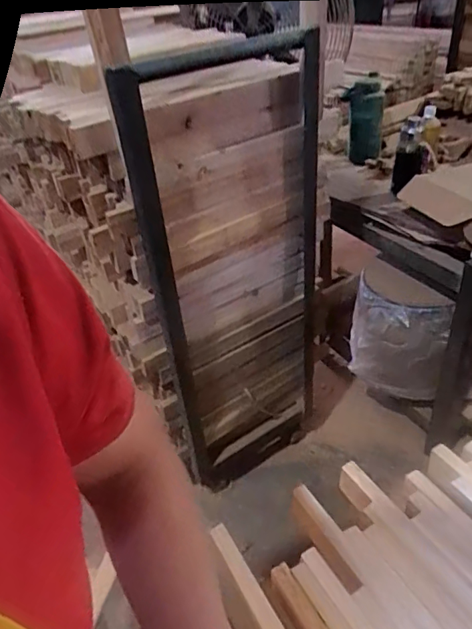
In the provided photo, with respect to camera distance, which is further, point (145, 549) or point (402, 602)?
point (402, 602)

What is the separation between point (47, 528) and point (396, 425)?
1.662 metres

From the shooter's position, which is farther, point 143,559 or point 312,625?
point 312,625

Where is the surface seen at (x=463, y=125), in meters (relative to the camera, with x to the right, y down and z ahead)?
(0.662, -0.551, 1.407)

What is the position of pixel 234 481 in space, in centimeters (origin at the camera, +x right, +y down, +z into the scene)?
(-0.6, 55.1, 159.3)

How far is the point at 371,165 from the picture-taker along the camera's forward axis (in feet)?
5.357

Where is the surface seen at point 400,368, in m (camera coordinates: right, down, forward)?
(0.467, 0.153, 1.376)

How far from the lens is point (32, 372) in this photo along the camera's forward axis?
0.230 meters

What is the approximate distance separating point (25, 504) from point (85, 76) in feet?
3.208

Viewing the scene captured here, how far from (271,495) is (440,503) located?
103.8 cm

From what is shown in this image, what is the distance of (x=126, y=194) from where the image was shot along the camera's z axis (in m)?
0.893

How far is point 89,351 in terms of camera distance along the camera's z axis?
28.8 cm

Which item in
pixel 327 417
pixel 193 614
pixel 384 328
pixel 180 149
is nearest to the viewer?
pixel 193 614

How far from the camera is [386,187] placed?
140.0 centimetres

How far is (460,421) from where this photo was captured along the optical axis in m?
1.496

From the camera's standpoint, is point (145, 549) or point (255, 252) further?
point (255, 252)

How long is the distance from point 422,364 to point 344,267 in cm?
90.0

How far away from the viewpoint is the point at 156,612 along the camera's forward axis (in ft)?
1.228

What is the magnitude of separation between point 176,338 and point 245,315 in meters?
0.234

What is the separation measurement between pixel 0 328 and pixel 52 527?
96mm

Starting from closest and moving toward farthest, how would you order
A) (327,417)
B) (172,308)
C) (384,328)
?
(172,308) < (384,328) < (327,417)

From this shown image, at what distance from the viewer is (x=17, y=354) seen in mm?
225

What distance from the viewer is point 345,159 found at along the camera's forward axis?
1.659 m
